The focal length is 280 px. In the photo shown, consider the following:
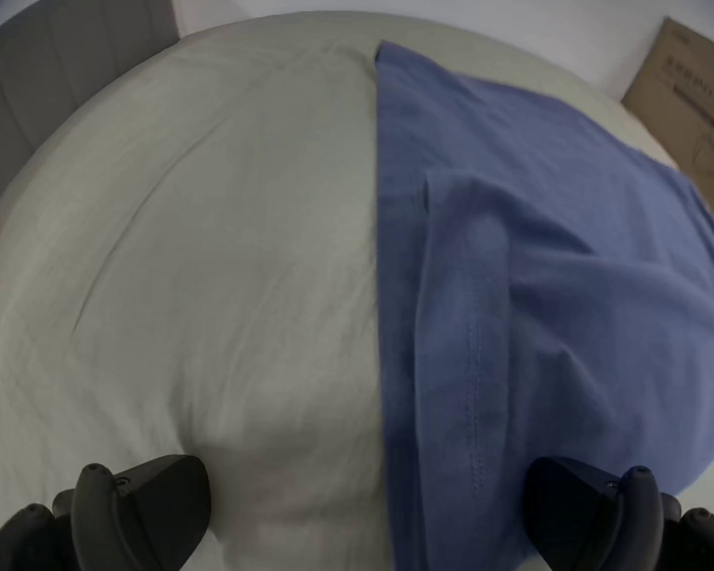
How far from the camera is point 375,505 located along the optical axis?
63 mm

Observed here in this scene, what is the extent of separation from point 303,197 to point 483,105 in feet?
0.608

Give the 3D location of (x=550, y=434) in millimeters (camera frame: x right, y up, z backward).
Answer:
(63, -46, -67)

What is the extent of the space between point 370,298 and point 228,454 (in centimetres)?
6.8

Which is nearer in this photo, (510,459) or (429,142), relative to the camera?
(510,459)

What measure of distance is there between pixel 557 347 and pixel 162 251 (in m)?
0.160

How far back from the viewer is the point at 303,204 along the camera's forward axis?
4.57 inches

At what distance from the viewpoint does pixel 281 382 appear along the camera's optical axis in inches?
3.11

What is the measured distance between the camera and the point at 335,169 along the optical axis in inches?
5.07

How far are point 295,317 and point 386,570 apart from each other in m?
0.087

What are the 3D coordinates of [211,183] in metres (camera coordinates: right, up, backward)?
(-0.072, 0.053, -0.124)

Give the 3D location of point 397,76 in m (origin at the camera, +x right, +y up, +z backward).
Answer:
(0.033, 0.188, -0.206)

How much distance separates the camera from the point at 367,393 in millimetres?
78

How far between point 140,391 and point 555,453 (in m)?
0.143

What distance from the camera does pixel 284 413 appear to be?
0.075 meters

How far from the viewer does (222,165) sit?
0.131 m

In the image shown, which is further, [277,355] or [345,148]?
[345,148]

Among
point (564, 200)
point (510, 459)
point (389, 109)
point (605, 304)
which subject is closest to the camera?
point (510, 459)

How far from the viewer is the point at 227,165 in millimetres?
131

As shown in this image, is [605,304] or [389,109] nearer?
[605,304]

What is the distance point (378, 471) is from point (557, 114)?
35.8 cm

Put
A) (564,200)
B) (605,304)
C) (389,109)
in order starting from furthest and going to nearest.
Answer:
(389,109)
(564,200)
(605,304)

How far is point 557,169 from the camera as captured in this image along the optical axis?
152mm
